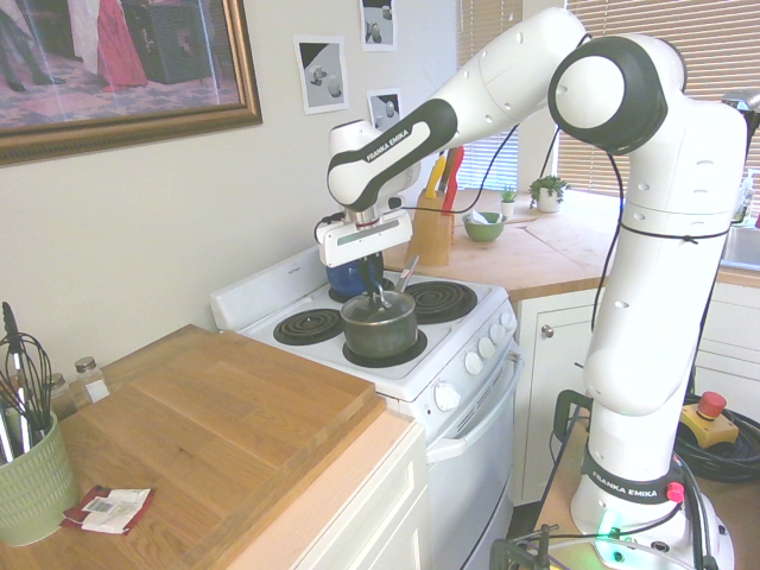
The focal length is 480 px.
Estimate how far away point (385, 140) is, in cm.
69.5
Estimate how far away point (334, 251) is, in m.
0.92
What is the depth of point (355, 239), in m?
0.93
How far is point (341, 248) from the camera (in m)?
0.92
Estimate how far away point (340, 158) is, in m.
0.76
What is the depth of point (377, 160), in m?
0.71
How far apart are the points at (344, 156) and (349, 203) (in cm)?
7.4
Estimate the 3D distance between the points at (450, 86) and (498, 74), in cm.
7.1
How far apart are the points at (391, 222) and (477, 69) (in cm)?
39.0
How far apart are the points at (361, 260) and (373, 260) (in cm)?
2.7
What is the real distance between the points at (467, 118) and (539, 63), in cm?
11.1
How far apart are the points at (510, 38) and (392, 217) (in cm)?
42.7
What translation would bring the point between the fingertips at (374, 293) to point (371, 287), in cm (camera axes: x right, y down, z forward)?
-0.7, -1.3, -2.3
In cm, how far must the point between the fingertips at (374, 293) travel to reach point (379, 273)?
5.0
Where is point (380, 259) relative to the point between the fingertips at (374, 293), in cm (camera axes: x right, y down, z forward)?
1.3, -7.1, -3.3
